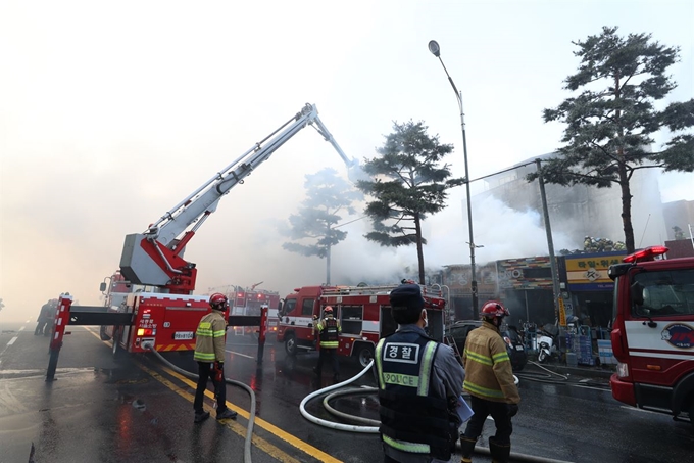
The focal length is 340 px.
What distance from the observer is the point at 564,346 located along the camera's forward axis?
40.7 ft

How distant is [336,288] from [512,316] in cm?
1226

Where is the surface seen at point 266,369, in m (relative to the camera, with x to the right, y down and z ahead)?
(-2.12, 3.64, 8.86)

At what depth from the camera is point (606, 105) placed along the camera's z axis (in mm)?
11898

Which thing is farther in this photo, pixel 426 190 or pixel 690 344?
pixel 426 190

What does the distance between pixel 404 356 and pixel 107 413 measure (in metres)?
5.22

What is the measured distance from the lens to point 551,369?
427 inches

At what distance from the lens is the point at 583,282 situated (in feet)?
53.2

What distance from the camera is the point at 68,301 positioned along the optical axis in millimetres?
6781

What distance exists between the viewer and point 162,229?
8609mm

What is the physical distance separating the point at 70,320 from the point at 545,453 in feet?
27.9

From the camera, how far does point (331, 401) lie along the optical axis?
235 inches

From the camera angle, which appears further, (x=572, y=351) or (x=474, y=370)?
(x=572, y=351)

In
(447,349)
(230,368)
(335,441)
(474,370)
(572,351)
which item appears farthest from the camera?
(572,351)

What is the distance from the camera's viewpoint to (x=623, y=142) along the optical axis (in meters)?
11.2

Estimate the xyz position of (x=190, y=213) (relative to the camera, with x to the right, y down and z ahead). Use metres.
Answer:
(-4.38, -0.51, 9.37)

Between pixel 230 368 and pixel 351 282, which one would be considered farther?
pixel 351 282

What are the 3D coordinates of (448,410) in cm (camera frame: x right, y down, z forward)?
(61, 108, 202)

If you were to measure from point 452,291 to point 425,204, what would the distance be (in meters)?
8.25

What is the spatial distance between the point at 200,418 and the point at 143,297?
12.2 feet

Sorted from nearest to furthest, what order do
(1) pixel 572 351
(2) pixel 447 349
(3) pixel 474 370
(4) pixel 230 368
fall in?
1. (2) pixel 447 349
2. (3) pixel 474 370
3. (4) pixel 230 368
4. (1) pixel 572 351

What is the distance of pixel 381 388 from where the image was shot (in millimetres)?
2117

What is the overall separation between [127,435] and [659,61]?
17673 millimetres
